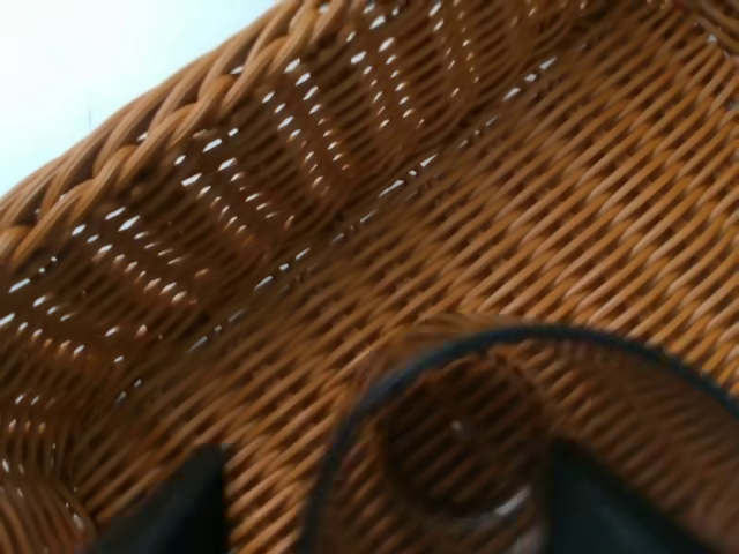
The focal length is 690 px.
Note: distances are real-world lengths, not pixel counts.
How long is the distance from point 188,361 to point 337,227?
5.6cm

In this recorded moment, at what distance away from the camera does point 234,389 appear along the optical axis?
191 mm

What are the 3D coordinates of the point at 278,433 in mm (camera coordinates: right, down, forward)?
(-24, 41, 188)

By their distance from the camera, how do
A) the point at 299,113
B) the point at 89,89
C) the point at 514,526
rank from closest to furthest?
the point at 299,113
the point at 514,526
the point at 89,89

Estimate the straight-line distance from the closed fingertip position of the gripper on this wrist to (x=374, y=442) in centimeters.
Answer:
7.0

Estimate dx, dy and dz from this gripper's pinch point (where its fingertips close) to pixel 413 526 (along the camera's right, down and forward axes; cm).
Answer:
(0.8, 3.5, 6.7)

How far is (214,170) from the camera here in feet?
0.514

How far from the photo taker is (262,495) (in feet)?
0.608

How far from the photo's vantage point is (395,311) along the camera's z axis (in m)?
0.195

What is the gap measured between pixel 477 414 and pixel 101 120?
13.8 centimetres

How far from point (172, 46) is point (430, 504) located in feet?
0.501

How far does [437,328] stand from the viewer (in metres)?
0.192

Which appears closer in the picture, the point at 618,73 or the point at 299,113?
the point at 299,113

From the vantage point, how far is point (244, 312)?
0.637 ft

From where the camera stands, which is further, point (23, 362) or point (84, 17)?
point (84, 17)

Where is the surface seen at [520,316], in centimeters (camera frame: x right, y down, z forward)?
(4.3, 1.0, 19.6)

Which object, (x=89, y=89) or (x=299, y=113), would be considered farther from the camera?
(x=89, y=89)

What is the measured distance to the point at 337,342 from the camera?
19.4 centimetres

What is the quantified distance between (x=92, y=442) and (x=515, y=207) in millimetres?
134

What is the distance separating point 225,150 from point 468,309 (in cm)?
8.1

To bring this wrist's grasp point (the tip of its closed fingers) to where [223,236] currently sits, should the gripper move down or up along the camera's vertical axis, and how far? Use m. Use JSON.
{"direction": "up", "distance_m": 0.042}

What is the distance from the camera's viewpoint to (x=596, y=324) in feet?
0.646

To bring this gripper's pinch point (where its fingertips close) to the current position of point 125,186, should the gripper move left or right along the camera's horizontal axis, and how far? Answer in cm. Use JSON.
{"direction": "left", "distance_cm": 5.4}

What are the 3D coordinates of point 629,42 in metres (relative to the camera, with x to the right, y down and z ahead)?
(0.080, -0.072, 0.212)

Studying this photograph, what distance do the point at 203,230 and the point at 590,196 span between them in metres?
0.111

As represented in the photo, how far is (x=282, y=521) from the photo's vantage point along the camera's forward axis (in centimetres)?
18.4

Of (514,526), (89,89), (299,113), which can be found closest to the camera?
(299,113)
